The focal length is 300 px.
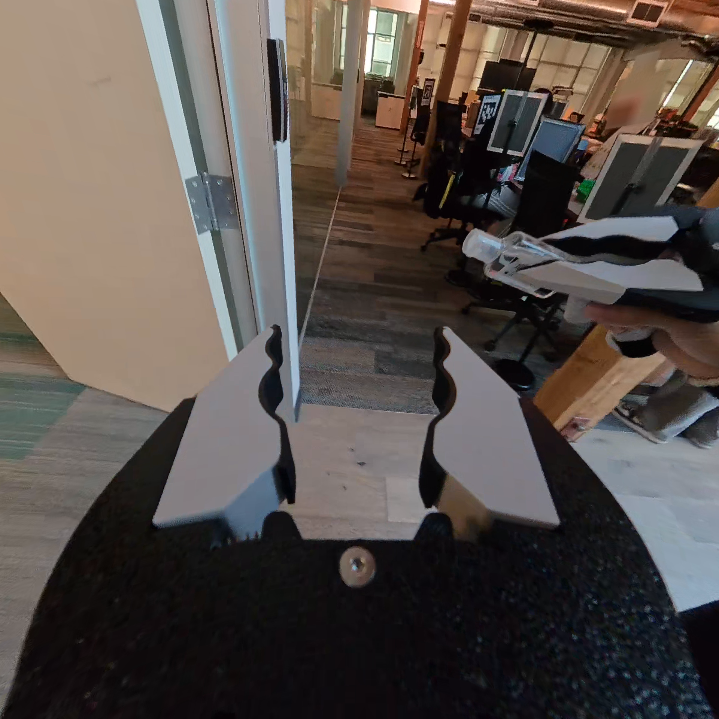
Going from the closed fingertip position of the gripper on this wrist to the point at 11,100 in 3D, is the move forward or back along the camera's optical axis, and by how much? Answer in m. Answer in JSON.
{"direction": "forward", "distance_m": 0.454}

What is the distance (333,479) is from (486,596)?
1.238 meters

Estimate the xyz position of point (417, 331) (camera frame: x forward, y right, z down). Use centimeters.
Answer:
(197.6, 38.1, -18.3)

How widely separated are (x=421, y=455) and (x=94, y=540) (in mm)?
1353

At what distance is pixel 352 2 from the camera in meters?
3.046

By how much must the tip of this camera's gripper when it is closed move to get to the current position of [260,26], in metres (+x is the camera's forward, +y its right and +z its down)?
(0.362, -0.170, -0.555)

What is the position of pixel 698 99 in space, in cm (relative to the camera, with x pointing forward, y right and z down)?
(471.9, 531.0, -406.8)

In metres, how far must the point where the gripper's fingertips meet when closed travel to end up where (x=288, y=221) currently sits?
0.834

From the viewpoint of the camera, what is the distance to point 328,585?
48 millimetres

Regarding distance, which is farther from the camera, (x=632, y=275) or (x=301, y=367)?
(x=301, y=367)

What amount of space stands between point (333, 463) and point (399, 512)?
319mm

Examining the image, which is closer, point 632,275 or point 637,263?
point 632,275

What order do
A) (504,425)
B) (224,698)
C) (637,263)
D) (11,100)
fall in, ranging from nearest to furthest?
1. (224,698)
2. (504,425)
3. (637,263)
4. (11,100)

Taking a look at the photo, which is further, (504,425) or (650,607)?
(504,425)

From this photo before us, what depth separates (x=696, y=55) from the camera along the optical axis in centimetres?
466.7

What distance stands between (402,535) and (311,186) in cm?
419.1

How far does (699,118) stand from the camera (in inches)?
187.76

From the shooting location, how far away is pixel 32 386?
1361 millimetres

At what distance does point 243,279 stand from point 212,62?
0.428 m

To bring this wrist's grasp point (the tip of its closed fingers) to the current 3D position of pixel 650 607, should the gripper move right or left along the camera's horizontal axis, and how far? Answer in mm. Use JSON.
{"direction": "right", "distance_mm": 47}

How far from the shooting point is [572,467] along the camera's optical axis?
0.071 metres

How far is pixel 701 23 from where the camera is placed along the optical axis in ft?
14.816

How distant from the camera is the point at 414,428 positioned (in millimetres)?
1420

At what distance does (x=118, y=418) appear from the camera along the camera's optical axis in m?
1.299

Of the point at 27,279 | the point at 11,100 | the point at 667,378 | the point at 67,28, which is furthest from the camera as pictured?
the point at 667,378

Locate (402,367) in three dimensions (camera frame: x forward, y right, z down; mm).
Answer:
(1711, 243, 46)

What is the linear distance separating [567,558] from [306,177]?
16.378ft
